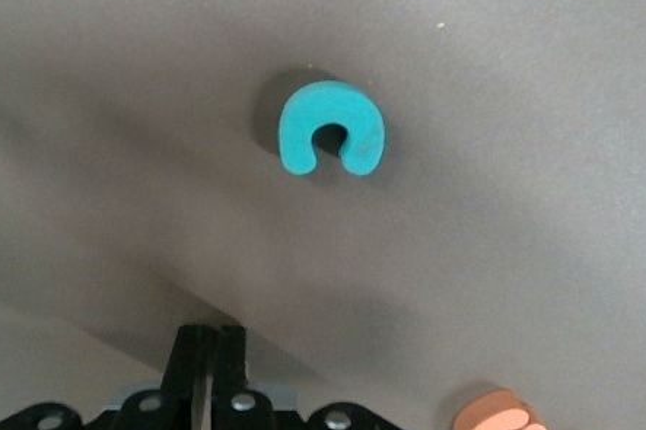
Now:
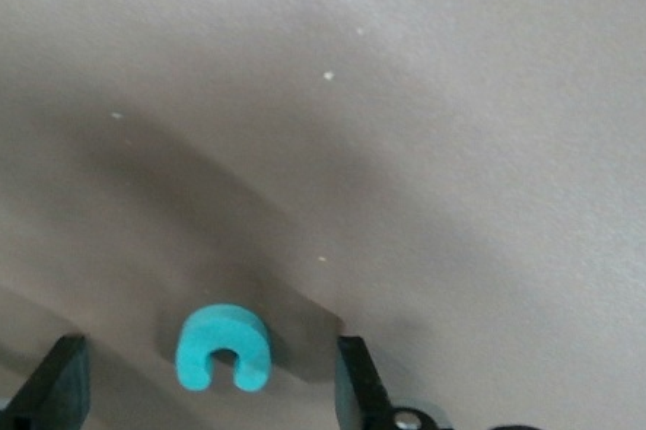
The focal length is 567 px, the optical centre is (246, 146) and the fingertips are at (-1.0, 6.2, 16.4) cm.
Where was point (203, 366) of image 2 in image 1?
[308, 145]
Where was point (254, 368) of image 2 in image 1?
[366, 145]
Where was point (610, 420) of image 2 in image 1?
out of view
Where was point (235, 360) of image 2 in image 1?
[342, 143]
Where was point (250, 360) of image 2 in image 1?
[361, 137]
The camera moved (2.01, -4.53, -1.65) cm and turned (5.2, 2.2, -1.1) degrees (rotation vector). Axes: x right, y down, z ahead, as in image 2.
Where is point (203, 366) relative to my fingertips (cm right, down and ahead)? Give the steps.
Match in image 1: (308, 145)
Lens distortion: small
Without the rotation = (308, 145) rotated by (-5.2, -2.2, 1.1) degrees = (286, 197)
Shift in y = 197 - 366 = -169 px
Pixels from centre = 197 - 146 = 51 px
Depth = (focal length * move down - pixels from centre * move ahead) / shift = (567 * (-4.53) - 51 * (-1.65)) / (-169) = (-2568.51 - (-84.15)) / (-169) = -2484.36 / (-169) = 14.7 cm
Right of the camera = (x - centre x) * depth / focal length = (203 - 246) * 14.7 / 567 = -1.1 cm
Down from the camera = (y - centre y) * depth / focal length = (366 - 146) * 14.7 / 567 = 5.7 cm
From the fingertips = (right, down, depth) - fingertips = (-1.1, 5.7, 14.7) - (-1.0, 6.2, 16.4) = (-0.1, -0.5, -1.7) cm
Would the fingertips close on that exact spot? yes
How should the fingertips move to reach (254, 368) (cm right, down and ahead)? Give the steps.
Match in image 1: (366, 145)
Lens distortion: small
Without the rotation = (366, 145) rotated by (-5.2, -2.2, 1.1) degrees = (343, 199)
Shift in y = 199 - 368 = -169 px
Pixels from centre = 199 - 146 = 53 px
Depth = (focal length * move down - pixels from centre * move ahead) / shift = (567 * (-4.53) - 53 * (-1.65)) / (-169) = (-2568.51 - (-87.45)) / (-169) = -2481.06 / (-169) = 14.7 cm
Right of the camera = (x - centre x) * depth / focal length = (254 - 246) * 14.7 / 567 = 0.2 cm
Down from the camera = (y - centre y) * depth / focal length = (368 - 146) * 14.7 / 567 = 5.8 cm
From the fingertips = (right, down, depth) - fingertips = (0.2, 5.8, 14.7) - (-1.0, 6.2, 16.4) = (1.2, -0.4, -1.7) cm
Would the fingertips close on that exact spot? yes
